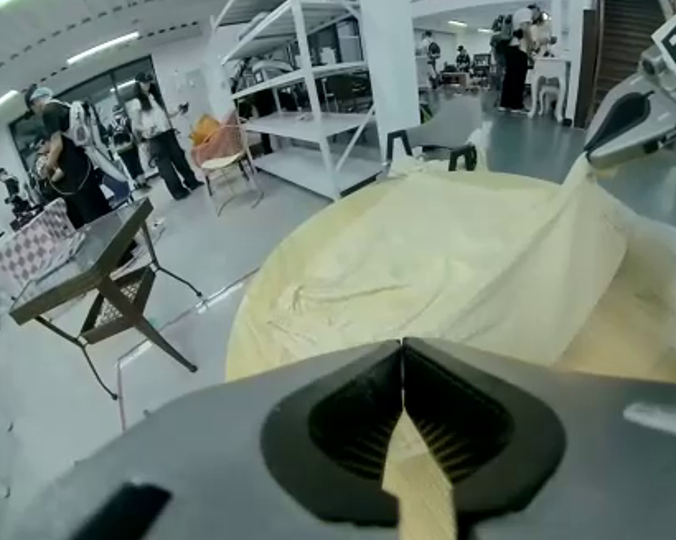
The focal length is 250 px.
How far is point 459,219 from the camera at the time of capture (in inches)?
12.56

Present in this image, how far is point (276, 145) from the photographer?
11.866 feet

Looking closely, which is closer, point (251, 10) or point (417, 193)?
point (417, 193)

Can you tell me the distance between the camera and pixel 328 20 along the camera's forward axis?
1.406 m

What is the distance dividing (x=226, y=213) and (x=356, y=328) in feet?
8.389

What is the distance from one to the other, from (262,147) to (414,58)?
299.1 centimetres

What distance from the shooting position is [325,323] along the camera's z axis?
25.1cm

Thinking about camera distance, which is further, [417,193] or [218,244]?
[218,244]

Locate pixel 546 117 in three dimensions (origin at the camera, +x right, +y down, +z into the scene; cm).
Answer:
(262.9, -189.2, 207.2)

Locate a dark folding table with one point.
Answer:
(89, 274)

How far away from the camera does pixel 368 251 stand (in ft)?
1.031

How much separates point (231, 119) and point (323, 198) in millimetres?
1694

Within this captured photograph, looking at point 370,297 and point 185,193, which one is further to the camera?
point 185,193

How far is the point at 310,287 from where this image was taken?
0.283 meters

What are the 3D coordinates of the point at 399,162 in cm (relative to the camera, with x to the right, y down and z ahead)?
(30.3, -54.7, 115.3)

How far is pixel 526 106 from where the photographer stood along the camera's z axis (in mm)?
2242

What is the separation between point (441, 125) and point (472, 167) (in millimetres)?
398

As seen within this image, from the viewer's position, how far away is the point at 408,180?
43.7cm
